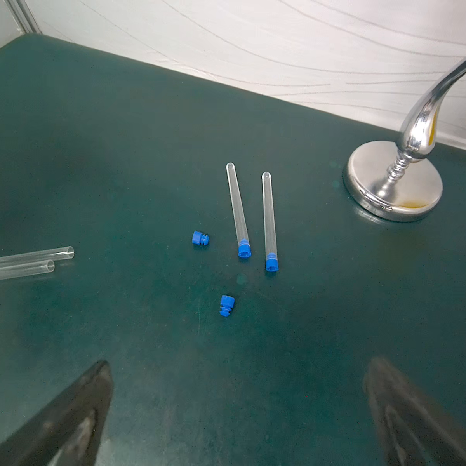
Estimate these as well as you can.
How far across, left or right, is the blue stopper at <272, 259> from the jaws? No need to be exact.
right 4 cm

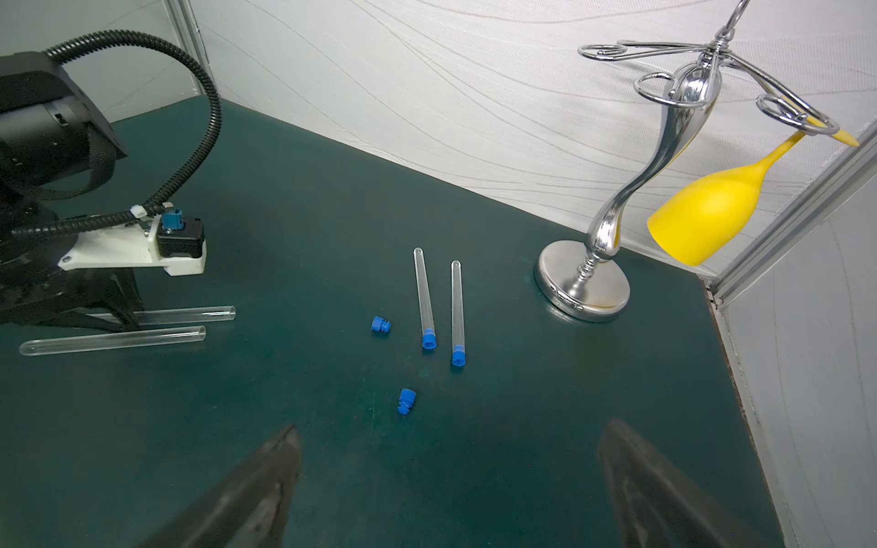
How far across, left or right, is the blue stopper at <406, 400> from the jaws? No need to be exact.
left 5 cm

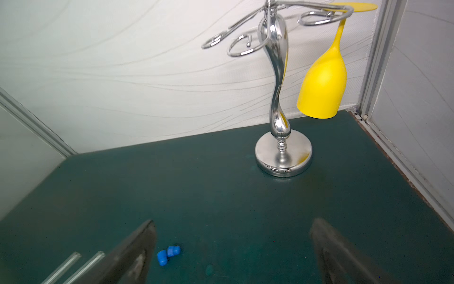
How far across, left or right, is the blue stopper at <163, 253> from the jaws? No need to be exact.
left 14 cm

